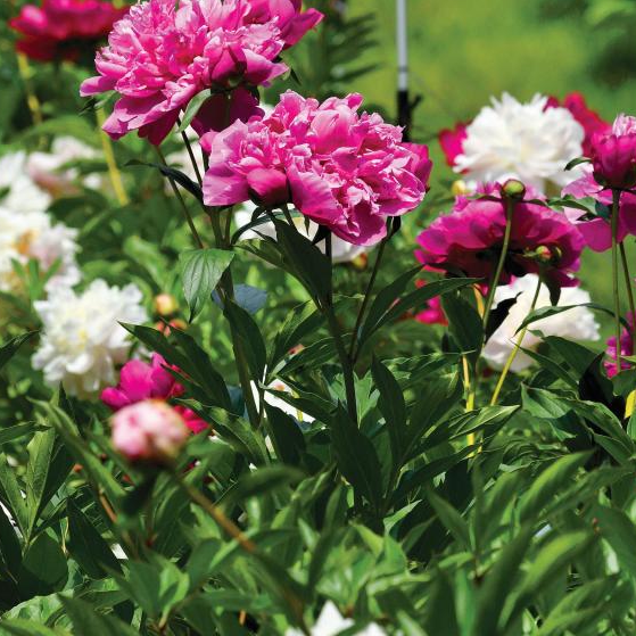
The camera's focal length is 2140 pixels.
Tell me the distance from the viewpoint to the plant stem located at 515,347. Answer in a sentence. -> It's 1.46 m away.
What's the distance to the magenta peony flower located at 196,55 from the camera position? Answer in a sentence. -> I'd say 1.29 m.
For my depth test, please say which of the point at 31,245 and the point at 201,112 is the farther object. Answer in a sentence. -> The farther one is the point at 31,245.
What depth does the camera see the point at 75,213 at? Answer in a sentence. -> It's about 2.28 m away.
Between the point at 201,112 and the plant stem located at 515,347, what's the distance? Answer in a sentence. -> They're about 0.29 m apart.
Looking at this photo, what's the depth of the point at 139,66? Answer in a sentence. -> It's about 1.29 m away.
